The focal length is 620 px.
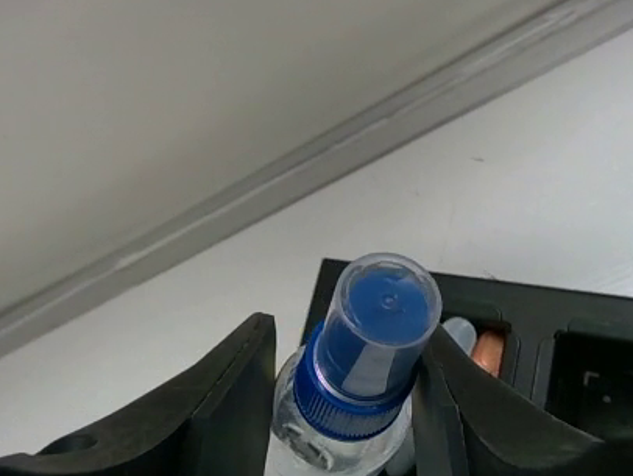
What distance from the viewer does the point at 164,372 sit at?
45.5cm

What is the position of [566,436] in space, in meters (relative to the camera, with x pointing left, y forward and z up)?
(-0.031, 0.072, -0.024)

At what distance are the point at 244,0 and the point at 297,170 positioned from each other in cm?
14.8

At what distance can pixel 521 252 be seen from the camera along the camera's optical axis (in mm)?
356

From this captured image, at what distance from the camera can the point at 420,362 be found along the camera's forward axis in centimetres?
11.3

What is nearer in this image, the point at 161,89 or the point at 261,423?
the point at 261,423

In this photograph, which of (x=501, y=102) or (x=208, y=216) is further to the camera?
(x=208, y=216)

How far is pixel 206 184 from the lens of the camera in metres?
0.486

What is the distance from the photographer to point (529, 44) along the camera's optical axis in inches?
16.02

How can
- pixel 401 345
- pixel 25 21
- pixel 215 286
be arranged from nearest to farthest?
pixel 401 345 → pixel 25 21 → pixel 215 286

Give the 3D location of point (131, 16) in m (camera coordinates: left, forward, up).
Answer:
(0.098, 0.335, 0.117)

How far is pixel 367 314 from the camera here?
0.344ft

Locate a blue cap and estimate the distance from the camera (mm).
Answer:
(351,389), 117 mm

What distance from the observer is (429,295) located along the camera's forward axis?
109mm

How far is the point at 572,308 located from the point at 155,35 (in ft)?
0.869

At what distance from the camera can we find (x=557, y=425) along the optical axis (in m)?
0.078

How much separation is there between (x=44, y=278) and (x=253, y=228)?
0.210 metres

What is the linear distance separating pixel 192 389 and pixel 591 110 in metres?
0.342
